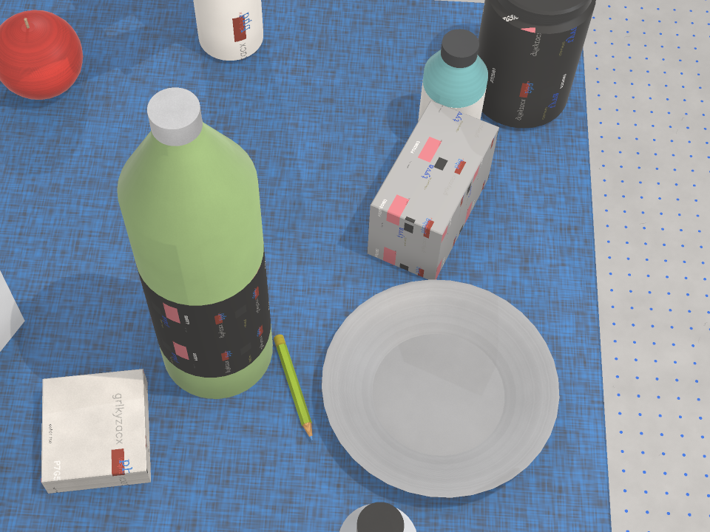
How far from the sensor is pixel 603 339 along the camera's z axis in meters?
1.772

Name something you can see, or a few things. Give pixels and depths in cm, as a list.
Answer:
- box [95, 431]: 86.1 cm
- bottle [199, 248]: 70.9 cm

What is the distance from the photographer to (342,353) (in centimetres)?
90.7

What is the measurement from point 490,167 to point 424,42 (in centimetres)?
16.4

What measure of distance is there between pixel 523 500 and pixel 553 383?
0.093 m

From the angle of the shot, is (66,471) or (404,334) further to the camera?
(404,334)

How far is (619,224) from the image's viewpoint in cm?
187.8

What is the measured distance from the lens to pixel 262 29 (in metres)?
1.069

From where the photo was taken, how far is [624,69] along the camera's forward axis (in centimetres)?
204.1

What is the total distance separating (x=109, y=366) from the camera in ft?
3.009

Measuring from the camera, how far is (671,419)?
5.606ft

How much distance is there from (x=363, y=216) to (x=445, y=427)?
0.204 metres

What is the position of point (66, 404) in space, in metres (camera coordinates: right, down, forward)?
(-0.218, 0.104, 0.871)

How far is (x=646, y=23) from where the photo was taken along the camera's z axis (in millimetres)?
2096

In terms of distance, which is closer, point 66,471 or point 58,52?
point 66,471

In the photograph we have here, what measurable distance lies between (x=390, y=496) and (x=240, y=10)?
442mm

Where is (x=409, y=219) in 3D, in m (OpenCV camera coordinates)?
(0.042, -0.036, 0.902)

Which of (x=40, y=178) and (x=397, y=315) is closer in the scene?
(x=397, y=315)
